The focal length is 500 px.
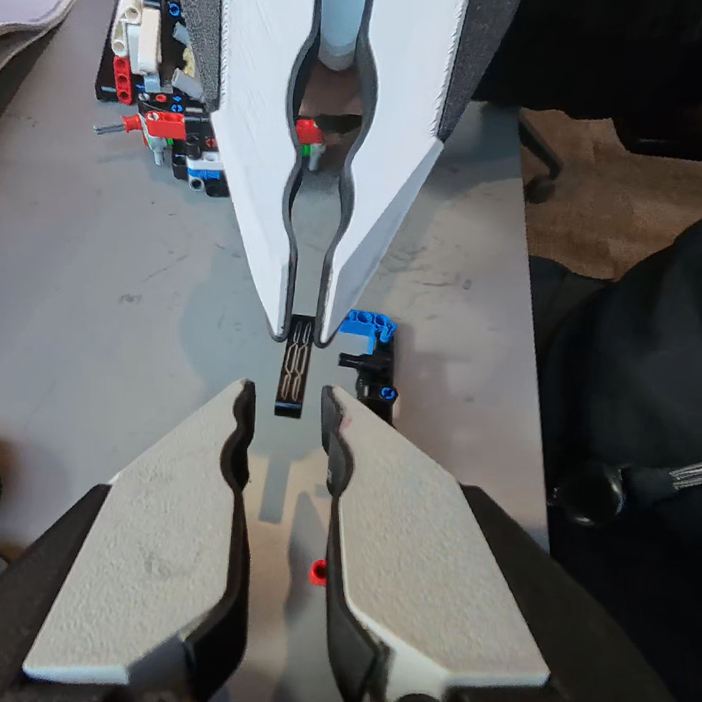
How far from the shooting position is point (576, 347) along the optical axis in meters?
0.287

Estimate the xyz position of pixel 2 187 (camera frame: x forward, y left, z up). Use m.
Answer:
(0.242, 0.171, 0.078)

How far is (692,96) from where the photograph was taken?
36.3 cm

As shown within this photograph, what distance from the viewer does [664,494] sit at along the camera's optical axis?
0.209 meters

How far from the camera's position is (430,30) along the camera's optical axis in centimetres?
15.0

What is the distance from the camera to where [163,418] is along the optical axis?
0.615ft

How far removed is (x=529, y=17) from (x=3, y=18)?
285mm

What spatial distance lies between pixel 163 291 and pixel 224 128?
9.8 cm

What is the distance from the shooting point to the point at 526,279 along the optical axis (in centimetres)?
27.5

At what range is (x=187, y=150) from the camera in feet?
0.813

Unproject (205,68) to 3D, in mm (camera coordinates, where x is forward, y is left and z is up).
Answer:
(146, 40, 75)

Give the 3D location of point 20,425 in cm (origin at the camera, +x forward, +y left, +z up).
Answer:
(17.3, 12.5, -2.8)

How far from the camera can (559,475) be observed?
0.814 ft

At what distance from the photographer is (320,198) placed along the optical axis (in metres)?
0.282
